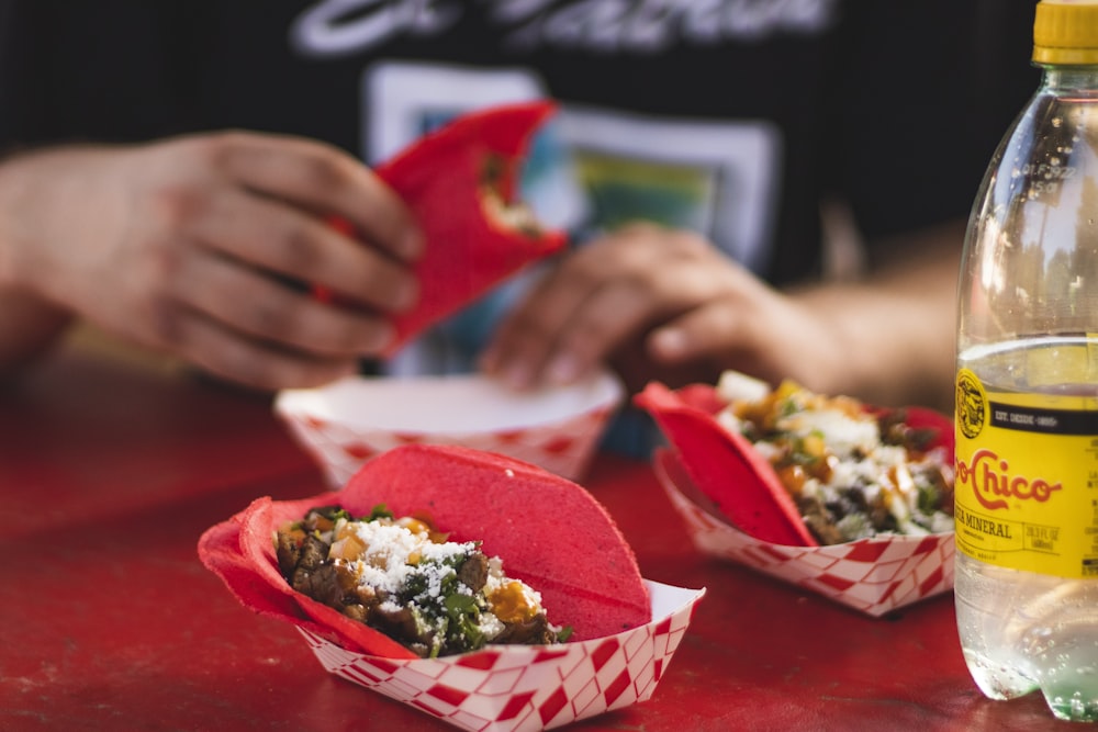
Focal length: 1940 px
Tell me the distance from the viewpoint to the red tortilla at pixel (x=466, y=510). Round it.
23in
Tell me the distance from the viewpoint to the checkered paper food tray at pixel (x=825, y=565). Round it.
24in
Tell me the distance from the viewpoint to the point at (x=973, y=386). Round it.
21in
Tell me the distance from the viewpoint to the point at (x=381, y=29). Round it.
37in
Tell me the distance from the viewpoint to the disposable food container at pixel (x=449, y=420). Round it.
31in
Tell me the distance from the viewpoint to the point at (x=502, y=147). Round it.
31in
